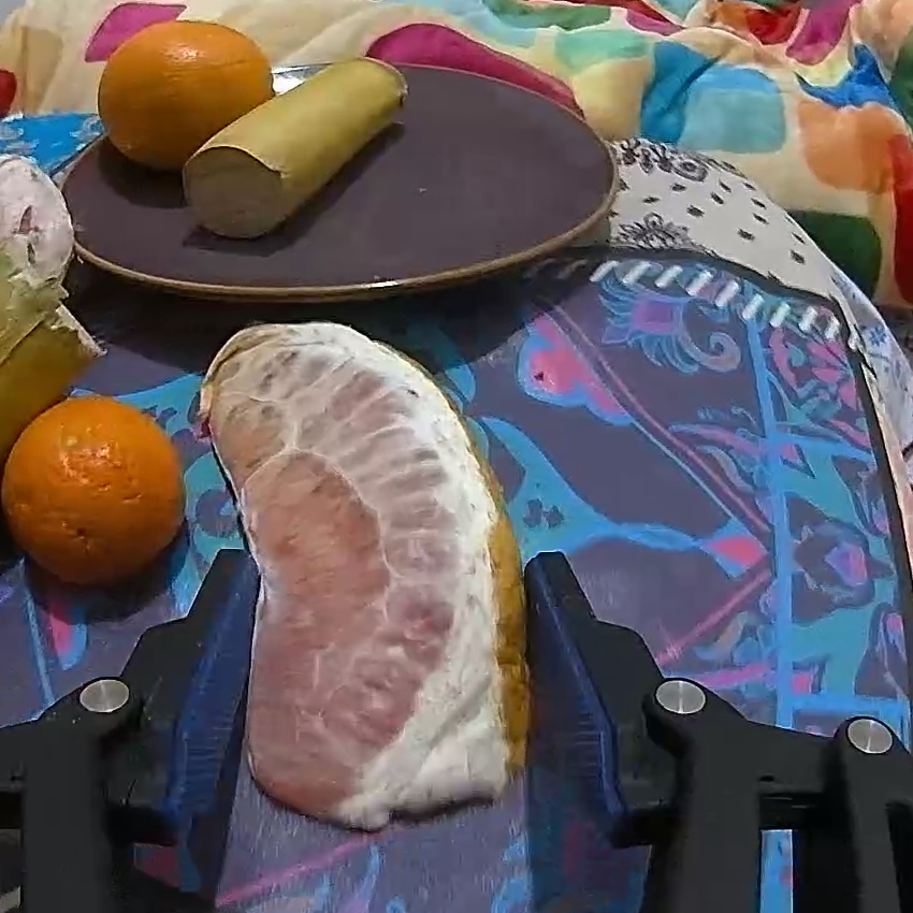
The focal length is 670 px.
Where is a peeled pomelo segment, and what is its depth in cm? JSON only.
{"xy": [389, 620], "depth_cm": 10.3}
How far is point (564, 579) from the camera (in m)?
0.103
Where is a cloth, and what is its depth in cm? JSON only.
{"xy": [836, 58], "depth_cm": 52.4}
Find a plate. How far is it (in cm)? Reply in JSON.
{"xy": [484, 179], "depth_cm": 22.2}
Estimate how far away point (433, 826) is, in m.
0.094
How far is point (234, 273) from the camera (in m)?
0.180
